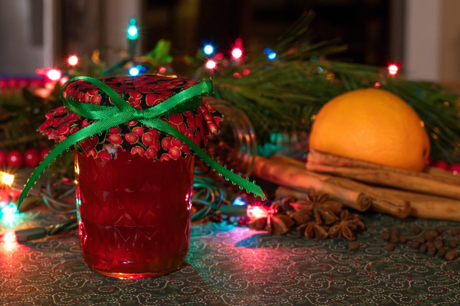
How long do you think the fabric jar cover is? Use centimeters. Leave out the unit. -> 9.5
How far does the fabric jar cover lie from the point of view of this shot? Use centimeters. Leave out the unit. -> 42.1
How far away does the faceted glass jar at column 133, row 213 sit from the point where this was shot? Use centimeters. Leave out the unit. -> 43.7
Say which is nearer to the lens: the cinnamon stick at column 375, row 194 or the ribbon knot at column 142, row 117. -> ribbon knot
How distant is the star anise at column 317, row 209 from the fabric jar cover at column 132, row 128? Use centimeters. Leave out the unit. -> 16.2
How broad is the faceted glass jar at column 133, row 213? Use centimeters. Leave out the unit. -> 7.3
